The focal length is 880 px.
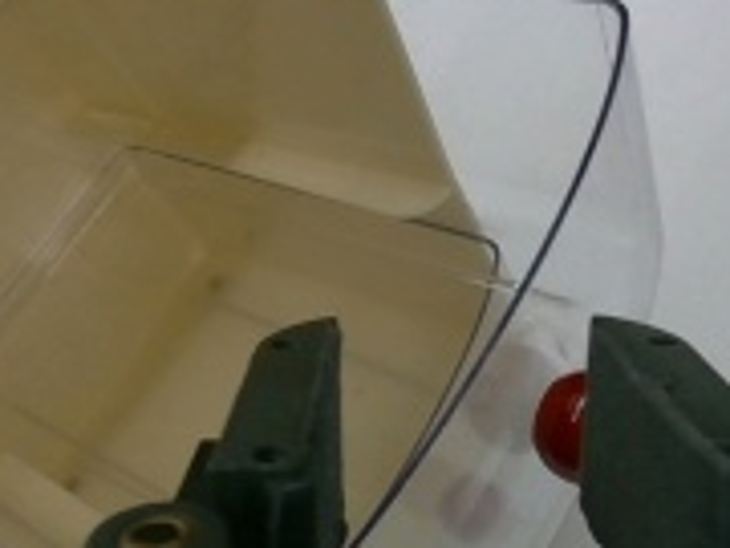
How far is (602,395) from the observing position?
0.315 ft

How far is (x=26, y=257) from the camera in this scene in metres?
0.30

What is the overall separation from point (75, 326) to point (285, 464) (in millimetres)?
264

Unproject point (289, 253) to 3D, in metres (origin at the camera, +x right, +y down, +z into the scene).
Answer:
(-0.027, -0.007, 0.329)

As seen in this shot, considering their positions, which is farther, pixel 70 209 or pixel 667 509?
pixel 70 209

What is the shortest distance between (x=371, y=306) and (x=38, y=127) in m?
0.12

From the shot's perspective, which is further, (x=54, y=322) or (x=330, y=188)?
(x=54, y=322)

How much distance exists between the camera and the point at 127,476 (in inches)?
12.37

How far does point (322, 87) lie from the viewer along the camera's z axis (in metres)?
0.21

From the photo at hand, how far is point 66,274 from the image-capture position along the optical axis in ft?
1.03

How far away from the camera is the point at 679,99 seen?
0.34 meters

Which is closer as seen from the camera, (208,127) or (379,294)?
(208,127)

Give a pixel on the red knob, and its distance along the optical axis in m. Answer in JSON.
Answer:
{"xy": [561, 428], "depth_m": 0.114}

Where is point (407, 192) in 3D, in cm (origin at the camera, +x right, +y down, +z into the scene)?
(1.1, -2.0, 22.0)

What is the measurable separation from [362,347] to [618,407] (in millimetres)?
212

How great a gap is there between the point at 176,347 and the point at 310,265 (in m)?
0.06

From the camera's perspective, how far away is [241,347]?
1.079 ft

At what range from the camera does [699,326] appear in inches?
11.17
